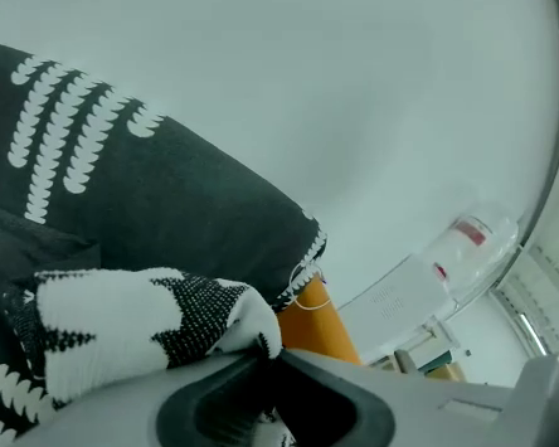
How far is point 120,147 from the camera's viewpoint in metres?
0.239

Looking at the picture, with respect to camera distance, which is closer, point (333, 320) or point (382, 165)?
point (333, 320)

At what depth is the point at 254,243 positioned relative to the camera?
0.407 meters

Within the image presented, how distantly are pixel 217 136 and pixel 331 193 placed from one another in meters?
0.312

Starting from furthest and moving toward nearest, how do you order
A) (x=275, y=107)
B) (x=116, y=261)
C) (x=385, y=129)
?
(x=385, y=129) → (x=275, y=107) → (x=116, y=261)

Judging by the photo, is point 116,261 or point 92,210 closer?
point 92,210

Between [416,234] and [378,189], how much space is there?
39.1cm

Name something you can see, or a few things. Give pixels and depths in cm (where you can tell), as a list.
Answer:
- pale wall [338, 78]
- sofa [317, 333]: 39.8 cm
- thin white cord [309, 302]
- blanket [111, 192]: 24.7 cm
- water dispenser [462, 253]

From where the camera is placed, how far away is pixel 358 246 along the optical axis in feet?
2.208

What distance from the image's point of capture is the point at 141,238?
0.958 feet

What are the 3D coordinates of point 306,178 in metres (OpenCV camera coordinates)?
(0.065, -0.109, 0.461)

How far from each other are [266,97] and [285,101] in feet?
0.122

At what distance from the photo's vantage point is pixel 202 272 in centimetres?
37.1

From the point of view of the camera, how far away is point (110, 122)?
0.223m

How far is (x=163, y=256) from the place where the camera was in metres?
0.321

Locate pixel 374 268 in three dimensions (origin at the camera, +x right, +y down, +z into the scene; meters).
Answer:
(0.434, 0.193, 0.806)

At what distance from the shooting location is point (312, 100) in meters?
0.364

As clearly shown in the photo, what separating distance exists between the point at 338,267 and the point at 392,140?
471 mm
